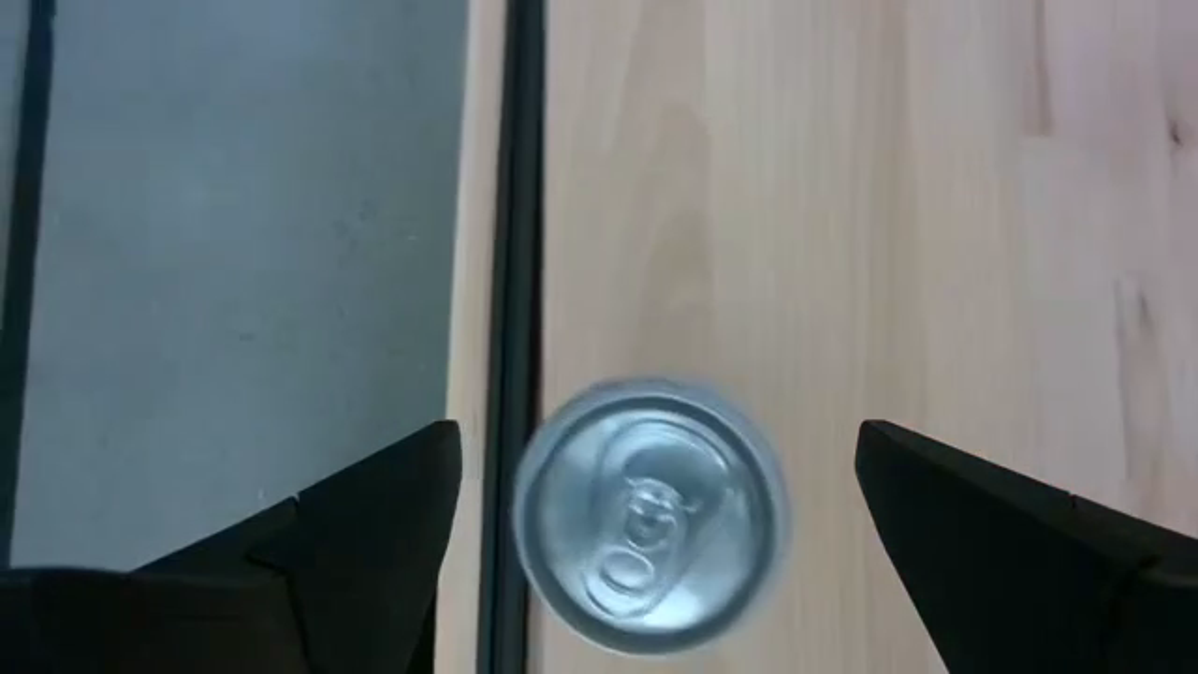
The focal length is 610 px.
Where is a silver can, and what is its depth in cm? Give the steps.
Pixel: (650, 513)
Opposite edges: (553, 417), (746, 610)
Size in pixels = √((746 − 553)² + (610 − 417)²) = 273 px
Physical size ≈ 5.8 cm
Distance = focal length × physical size / size in pixels = 610 × 5.8 / 273 = 13.0 cm
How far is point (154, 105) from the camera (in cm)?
129.0
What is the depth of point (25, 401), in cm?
125.9
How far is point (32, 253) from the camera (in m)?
1.294
